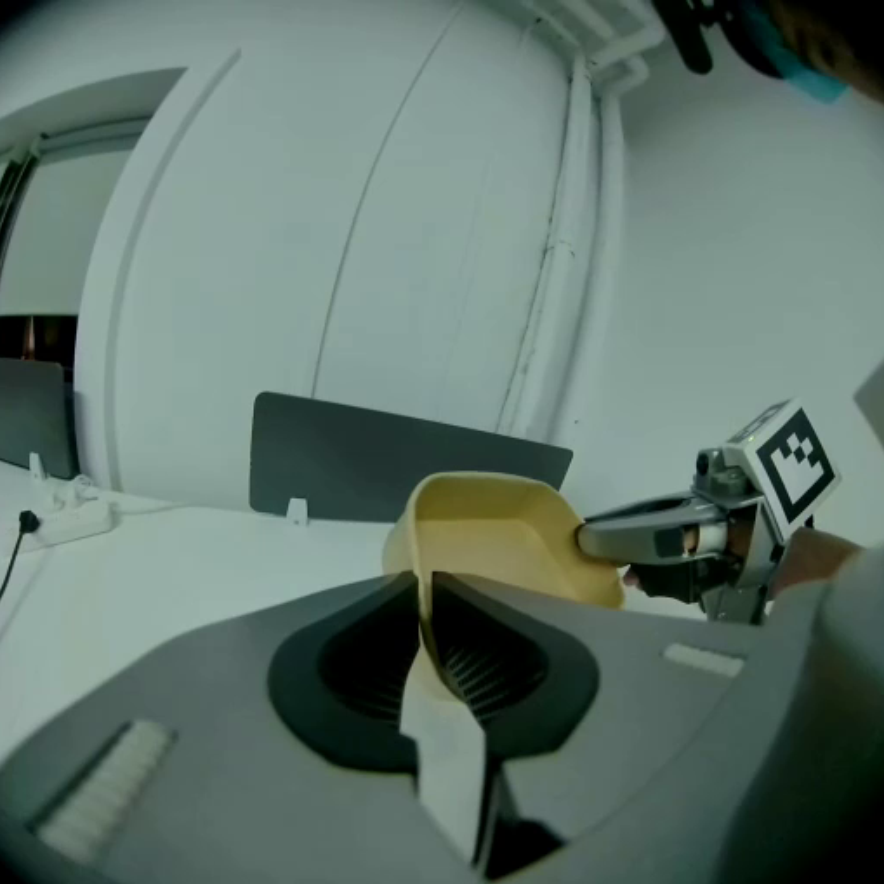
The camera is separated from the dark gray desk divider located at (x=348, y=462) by 49.4 centimetres.
